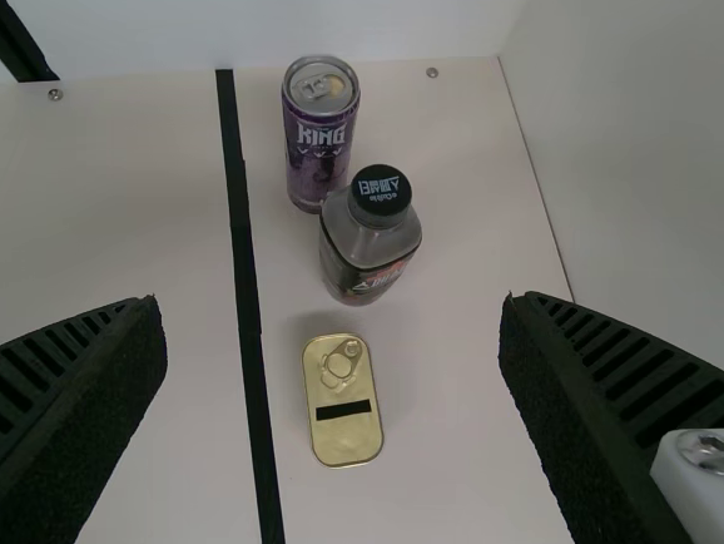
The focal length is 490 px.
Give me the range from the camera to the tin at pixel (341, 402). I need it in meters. 0.382 m.
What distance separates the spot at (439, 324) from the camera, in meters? 0.459 m.
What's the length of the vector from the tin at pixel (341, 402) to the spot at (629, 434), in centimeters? 32.9 cm.
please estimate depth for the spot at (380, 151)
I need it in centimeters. 51.7 cm.
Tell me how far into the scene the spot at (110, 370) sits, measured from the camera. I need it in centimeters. 8.6 cm.
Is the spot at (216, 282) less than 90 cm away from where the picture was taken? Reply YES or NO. YES.
